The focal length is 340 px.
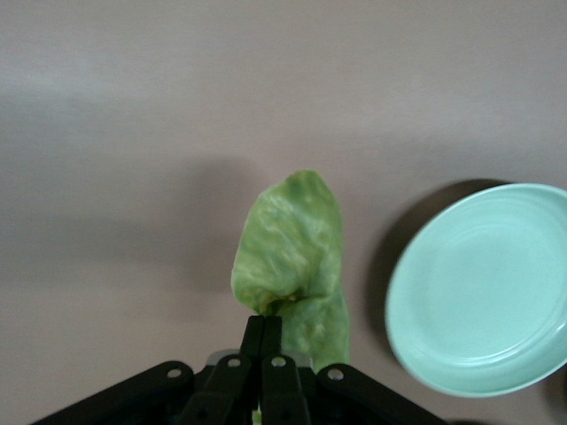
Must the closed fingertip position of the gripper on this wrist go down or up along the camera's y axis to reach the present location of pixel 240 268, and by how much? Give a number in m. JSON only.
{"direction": "up", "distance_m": 0.038}

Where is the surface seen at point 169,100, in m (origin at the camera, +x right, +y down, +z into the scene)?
(-0.085, -0.085, 0.251)

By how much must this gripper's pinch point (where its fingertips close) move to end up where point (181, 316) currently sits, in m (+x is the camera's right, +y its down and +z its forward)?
(-0.079, 0.023, 0.128)

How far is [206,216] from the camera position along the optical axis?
27.4 cm

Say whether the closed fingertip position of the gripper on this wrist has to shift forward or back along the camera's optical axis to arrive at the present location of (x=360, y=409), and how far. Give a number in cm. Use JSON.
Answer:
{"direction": "back", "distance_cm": 6.9}

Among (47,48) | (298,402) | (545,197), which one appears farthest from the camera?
(545,197)

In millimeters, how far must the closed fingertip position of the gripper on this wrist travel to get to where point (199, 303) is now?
142

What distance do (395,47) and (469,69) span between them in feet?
0.208

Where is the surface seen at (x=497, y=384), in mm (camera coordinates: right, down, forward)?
(196, 157, 316)

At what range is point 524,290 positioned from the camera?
31.2cm

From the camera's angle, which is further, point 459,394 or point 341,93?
point 459,394

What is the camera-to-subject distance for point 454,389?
0.312 metres

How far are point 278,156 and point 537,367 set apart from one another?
30.2 centimetres

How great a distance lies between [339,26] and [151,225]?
0.680 ft

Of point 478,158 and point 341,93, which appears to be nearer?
point 341,93

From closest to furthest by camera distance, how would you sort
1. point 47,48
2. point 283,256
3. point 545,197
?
point 283,256
point 47,48
point 545,197

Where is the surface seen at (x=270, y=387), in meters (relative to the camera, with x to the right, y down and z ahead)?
(-0.004, 0.049, 0.098)

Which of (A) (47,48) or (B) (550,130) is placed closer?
(A) (47,48)

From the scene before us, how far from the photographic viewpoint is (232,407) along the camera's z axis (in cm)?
8.9

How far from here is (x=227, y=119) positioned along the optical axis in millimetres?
258

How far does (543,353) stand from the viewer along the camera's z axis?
312mm

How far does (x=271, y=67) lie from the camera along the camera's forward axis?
25.2 centimetres

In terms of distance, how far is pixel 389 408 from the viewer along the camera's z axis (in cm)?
9.4

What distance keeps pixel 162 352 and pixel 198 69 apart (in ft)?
0.775

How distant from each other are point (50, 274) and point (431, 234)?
1.023 feet

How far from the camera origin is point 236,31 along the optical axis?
244mm

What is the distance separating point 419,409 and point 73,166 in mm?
270
